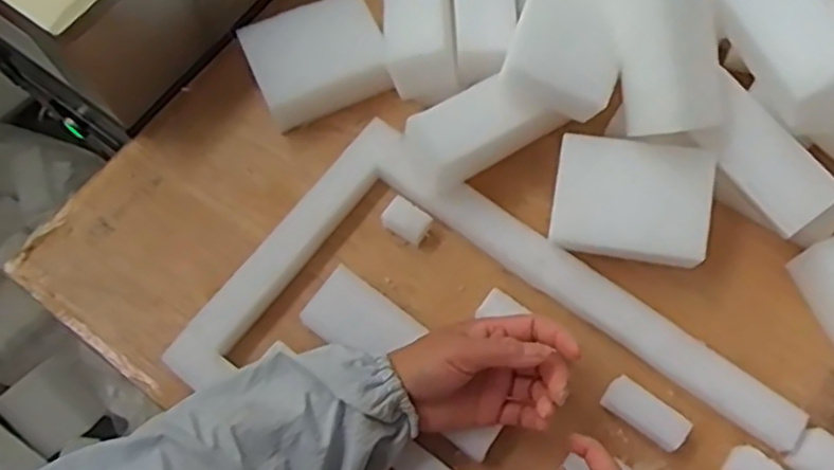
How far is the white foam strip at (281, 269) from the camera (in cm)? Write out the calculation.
Edge pixels: (389, 126), (182, 380)
Physical size ≈ 26.3 cm
Size in the image = √((389 − 182)² + (380 − 126)²) = 328 px
Focal length ≈ 700 px
Depth = focal length × physical size ÷ size in the image = 700 × 26.3 ÷ 328 = 56.1 cm
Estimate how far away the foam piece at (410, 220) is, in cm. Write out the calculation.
Edge pixels: (386, 207), (426, 234)
Physical size ≈ 3.9 cm
Size in the image = √((426 − 386)² + (234 − 207)²) = 48 px
Depth = focal length × physical size ÷ size in the image = 700 × 3.9 ÷ 48 = 56.9 cm
